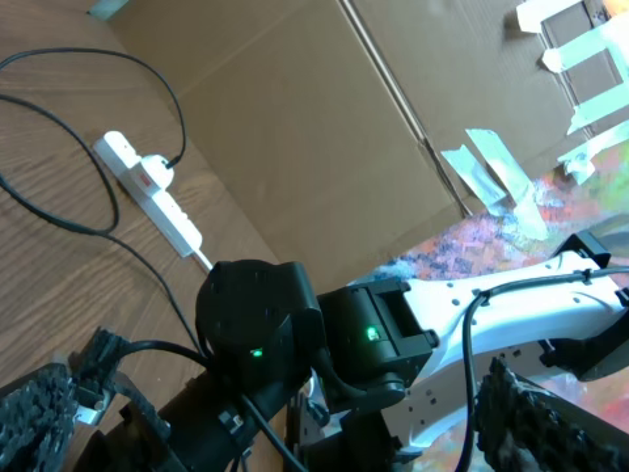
pixel 180,446 z-depth (inches): 9.9
true distance pixel 341,83 to pixel 130,370 (inches): 28.8
measured depth of pixel 549,231 (inches): 41.8
range pixel 463,131 to pixel 205,310 (inches): 34.1
pixel 573,230 distance from lens (inches): 41.7
nearer to lens (pixel 463,131 / pixel 130,370): pixel 130,370
depth at pixel 341,83 (inches): 36.3
